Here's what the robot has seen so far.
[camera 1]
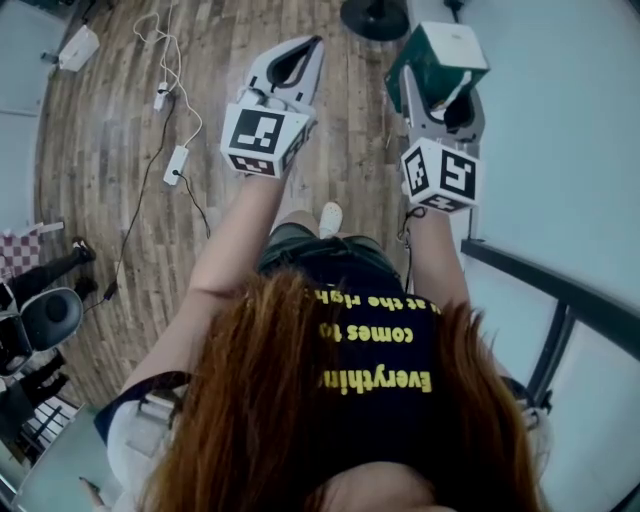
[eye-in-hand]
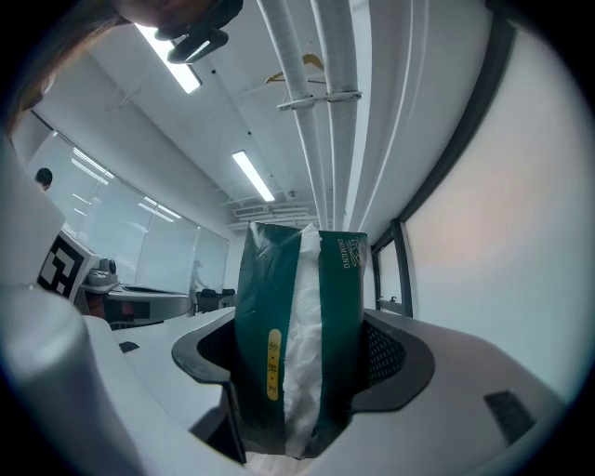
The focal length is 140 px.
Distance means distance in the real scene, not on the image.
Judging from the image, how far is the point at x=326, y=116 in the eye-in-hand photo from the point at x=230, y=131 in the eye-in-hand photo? distance from the point at x=326, y=116 in the eye-in-hand photo to the point at x=230, y=131 in the eye-in-hand photo is roughly 1.58 m
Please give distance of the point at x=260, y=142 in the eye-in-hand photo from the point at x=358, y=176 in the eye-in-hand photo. The segment joining the point at x=260, y=142 in the eye-in-hand photo and the point at x=358, y=176 in the eye-in-hand photo has a length of 1.84 m.
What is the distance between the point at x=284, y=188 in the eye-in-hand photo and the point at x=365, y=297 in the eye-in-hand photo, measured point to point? The vector from the point at x=284, y=188 in the eye-in-hand photo to the point at x=365, y=297 in the eye-in-hand photo has a length of 2.76 m.
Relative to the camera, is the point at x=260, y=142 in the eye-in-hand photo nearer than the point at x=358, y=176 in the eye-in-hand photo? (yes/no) No
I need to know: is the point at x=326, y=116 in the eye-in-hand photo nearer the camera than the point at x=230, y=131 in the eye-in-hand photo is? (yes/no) Yes
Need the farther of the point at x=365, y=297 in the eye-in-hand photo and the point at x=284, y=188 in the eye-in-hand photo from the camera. Seen from the camera, of the point at x=365, y=297 in the eye-in-hand photo and the point at x=284, y=188 in the eye-in-hand photo the further one is the point at x=284, y=188 in the eye-in-hand photo.
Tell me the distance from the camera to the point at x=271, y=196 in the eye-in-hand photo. From where the picture was taken, the point at x=271, y=196 in the eye-in-hand photo is about 2.66 m away.
